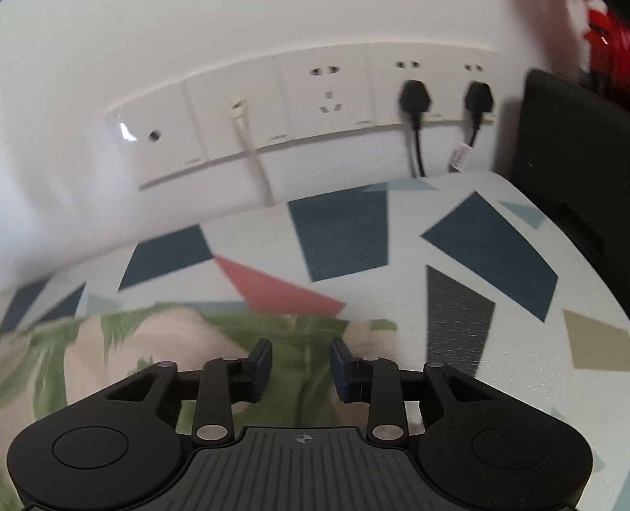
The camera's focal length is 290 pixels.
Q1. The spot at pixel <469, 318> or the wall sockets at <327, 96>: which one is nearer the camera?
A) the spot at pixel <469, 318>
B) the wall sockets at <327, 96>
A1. A

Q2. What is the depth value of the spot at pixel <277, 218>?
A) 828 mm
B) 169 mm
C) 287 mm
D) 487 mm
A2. C

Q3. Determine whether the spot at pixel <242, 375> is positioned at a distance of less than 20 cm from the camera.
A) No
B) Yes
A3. B

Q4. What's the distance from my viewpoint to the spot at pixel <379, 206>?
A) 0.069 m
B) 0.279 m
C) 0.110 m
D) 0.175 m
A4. B

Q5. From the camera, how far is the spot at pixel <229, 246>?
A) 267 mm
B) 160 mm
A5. A

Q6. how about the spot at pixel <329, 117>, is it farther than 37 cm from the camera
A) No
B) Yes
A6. A

